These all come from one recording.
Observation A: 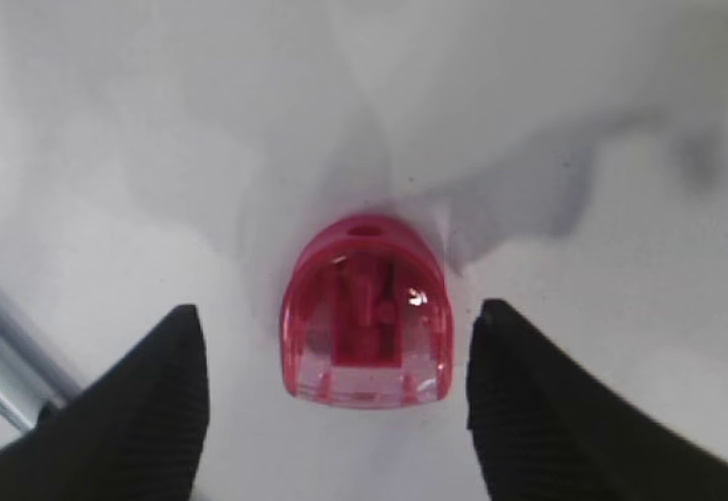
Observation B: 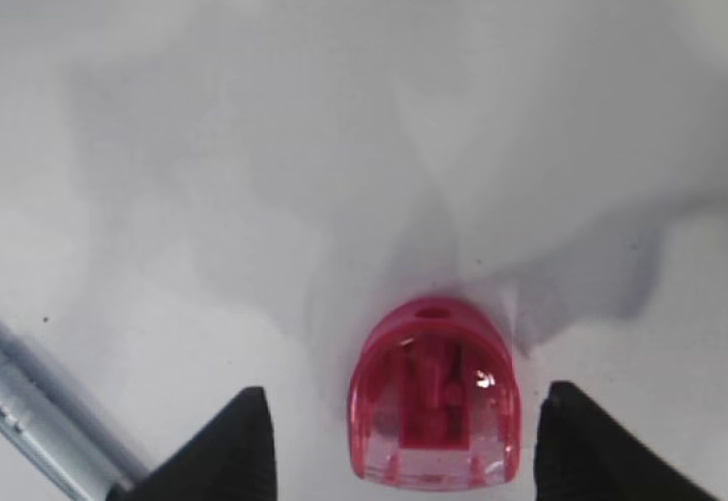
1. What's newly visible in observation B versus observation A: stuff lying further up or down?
Up.
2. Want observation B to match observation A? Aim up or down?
Down.
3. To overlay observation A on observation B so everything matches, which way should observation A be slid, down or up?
Down.
